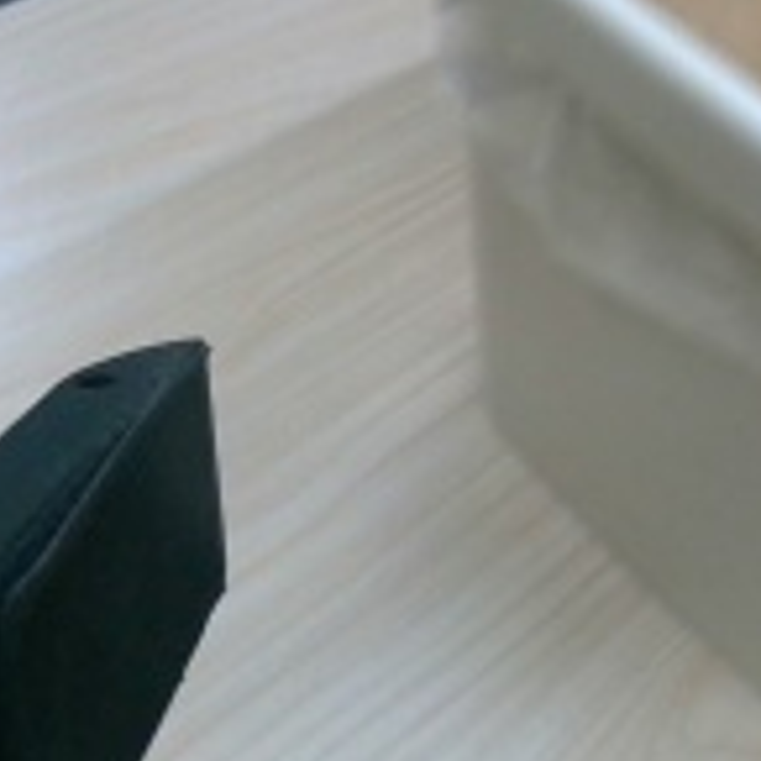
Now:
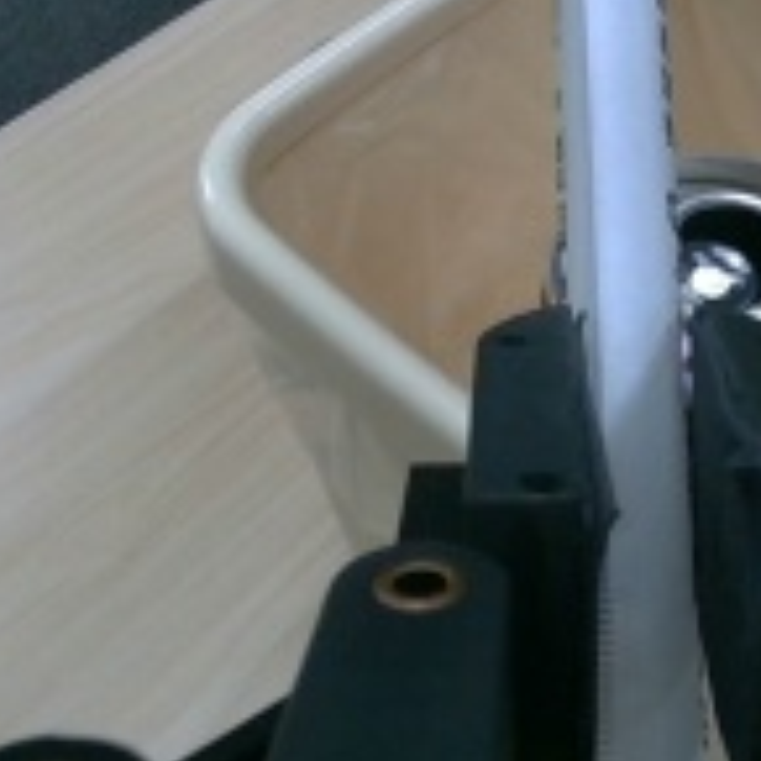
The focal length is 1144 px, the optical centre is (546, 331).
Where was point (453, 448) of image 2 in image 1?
[708, 116]
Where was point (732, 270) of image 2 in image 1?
out of view
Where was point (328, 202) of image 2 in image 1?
out of view
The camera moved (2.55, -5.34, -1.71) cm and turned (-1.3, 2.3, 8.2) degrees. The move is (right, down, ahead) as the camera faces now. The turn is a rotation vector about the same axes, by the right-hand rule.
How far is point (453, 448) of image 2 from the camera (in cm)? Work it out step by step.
In image 1: (708, 116)
Lens distortion: small
Without the rotation = (708, 116) rotated by (1.3, -2.3, -8.2) degrees = (628, 72)
Shift in y = 72 - 448 = -376 px
Pixels from centre = 72 - 331 = -259 px
Depth = (focal length * move down - pixels from centre * move ahead) / shift = (1144 * (-5.34) - (-259) * (-1.71)) / (-376) = (-6108.96 - 442.89) / (-376) = -6551.85 / (-376) = 17.4 cm
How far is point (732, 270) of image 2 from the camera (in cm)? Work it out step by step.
In image 1: out of view, so can't triangulate
Depth by eye: about 19.0 cm
